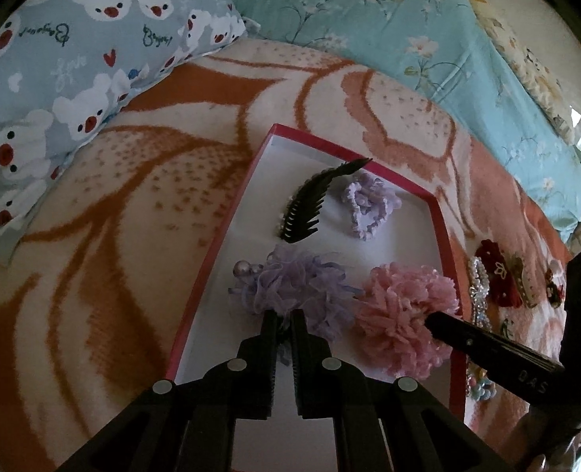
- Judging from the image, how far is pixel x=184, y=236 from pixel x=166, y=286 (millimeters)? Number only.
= 41
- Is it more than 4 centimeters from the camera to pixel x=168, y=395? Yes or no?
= yes
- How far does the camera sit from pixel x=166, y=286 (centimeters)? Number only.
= 14.5
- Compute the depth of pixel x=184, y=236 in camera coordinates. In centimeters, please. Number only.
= 16.9
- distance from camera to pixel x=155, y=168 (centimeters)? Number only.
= 19.4
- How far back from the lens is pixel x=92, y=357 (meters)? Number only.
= 0.101
